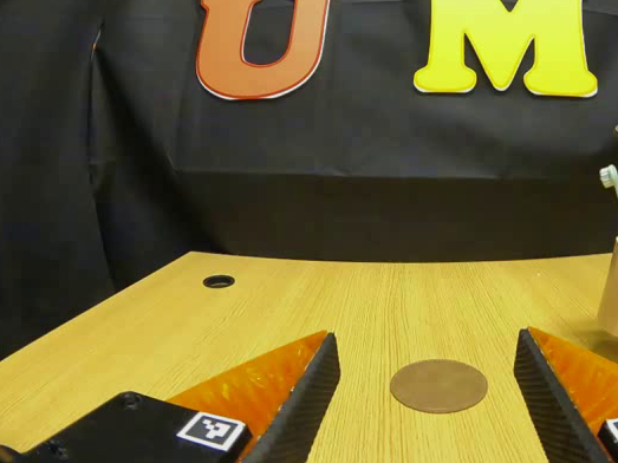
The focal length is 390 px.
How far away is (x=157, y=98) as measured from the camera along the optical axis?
2.142ft

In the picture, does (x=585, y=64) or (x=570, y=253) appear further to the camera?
(x=570, y=253)

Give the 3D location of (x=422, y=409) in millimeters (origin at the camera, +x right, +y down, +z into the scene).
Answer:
(85, 182, 292)

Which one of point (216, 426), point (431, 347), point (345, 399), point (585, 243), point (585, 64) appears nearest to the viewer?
point (216, 426)

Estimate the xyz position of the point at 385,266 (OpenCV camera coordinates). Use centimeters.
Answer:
(13.4, 7.2, 66.3)

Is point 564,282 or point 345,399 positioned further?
point 564,282

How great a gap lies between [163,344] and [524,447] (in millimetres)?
395

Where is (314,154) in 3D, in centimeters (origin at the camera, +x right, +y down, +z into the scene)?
(0.7, -14.9, 63.9)

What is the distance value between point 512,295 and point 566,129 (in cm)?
35.0

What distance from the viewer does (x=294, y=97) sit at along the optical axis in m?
0.626

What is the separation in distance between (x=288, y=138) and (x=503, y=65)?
0.408 meters

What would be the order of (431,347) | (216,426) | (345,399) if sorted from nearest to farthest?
1. (216,426)
2. (345,399)
3. (431,347)

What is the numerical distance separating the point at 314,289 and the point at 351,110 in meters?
0.342

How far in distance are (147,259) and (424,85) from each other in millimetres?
670

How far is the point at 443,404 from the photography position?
294 millimetres

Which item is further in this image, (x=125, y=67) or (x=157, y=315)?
(x=125, y=67)

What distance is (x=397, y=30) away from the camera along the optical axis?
567mm

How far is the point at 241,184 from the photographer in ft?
2.230

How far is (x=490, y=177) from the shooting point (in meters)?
0.580

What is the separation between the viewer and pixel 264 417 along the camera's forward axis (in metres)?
0.101

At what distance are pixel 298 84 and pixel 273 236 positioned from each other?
0.316 metres

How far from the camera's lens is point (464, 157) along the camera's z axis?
1.924 feet

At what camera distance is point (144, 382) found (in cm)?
34.9
